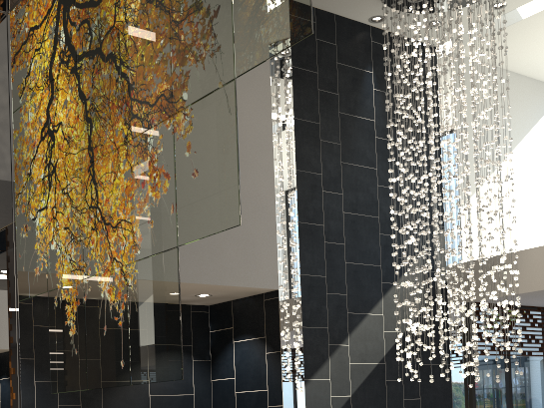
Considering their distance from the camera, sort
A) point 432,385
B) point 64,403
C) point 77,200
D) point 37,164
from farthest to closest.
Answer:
point 432,385 → point 64,403 → point 37,164 → point 77,200

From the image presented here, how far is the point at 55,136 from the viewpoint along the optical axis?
4784 millimetres

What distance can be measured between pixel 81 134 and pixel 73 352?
3.67ft

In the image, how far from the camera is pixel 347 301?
9.52 m

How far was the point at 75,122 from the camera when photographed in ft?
15.1

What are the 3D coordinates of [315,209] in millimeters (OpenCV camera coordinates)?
(470, 79, 9504)

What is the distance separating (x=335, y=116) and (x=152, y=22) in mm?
6065

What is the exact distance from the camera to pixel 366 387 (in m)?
9.43

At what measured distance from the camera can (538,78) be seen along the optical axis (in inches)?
492

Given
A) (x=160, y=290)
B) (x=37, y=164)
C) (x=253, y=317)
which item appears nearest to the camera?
(x=160, y=290)

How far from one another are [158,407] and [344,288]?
7.99ft

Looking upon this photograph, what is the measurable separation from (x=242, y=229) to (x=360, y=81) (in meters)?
2.57

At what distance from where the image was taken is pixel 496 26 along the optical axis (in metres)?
10.9

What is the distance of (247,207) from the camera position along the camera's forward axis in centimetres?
892

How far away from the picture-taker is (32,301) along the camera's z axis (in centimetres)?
860

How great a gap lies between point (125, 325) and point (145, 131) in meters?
0.89

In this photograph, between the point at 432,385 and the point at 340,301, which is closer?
the point at 340,301

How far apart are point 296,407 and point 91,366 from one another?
16.0 feet

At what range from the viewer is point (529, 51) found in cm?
1161

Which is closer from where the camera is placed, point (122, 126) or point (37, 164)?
point (122, 126)

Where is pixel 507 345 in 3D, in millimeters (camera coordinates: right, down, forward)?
(2294, 1371, 8397)

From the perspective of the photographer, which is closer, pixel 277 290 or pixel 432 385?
pixel 277 290

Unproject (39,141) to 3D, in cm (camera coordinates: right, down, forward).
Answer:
(-130, -34, 495)
